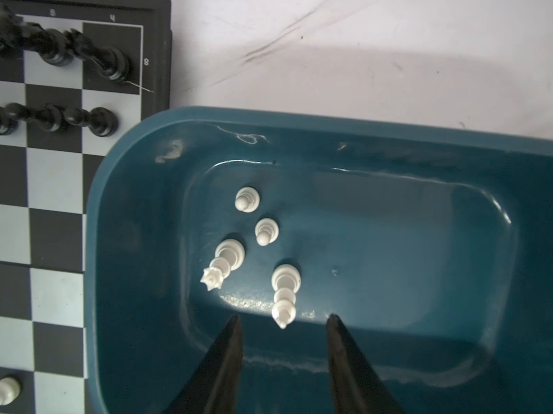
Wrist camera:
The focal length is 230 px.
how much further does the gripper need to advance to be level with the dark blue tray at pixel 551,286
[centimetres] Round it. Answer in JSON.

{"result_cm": 3}

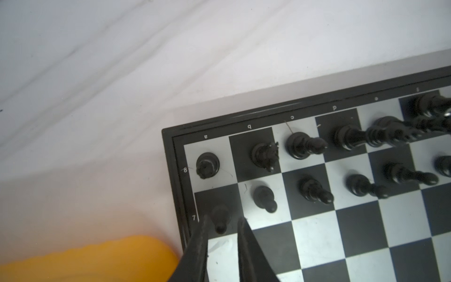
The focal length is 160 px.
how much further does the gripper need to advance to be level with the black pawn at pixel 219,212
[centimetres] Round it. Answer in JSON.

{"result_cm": 2}

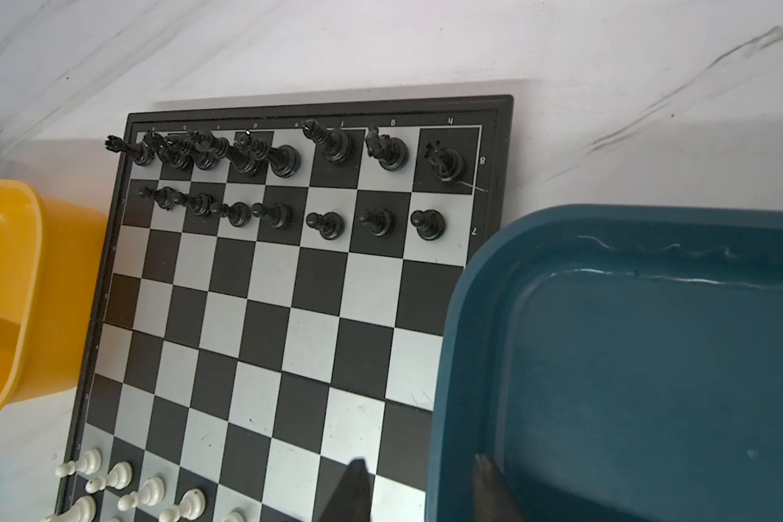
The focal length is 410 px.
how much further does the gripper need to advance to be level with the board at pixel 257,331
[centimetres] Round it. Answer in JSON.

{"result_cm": 15}

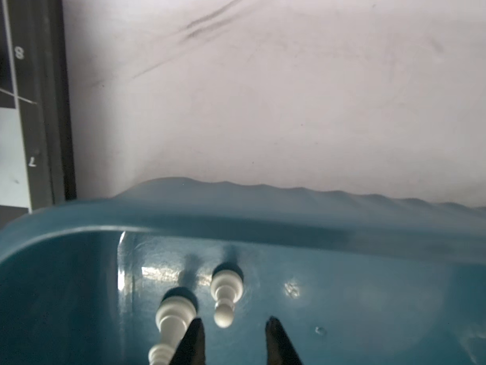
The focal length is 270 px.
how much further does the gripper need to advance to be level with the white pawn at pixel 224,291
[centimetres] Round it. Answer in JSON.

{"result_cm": 3}

